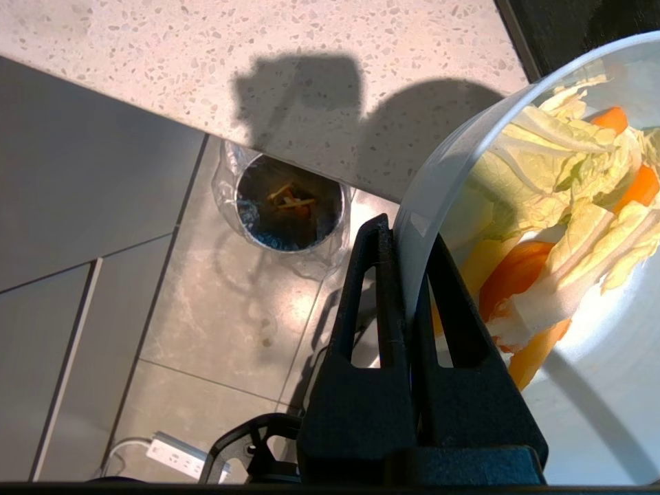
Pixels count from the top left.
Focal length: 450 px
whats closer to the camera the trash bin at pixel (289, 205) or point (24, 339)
point (24, 339)
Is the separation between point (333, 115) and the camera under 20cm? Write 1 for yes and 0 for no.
0
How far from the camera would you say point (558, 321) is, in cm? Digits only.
11.9
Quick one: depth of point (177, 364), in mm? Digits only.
1159
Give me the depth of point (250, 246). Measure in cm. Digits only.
110.9
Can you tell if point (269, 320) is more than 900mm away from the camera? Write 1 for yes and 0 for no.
1
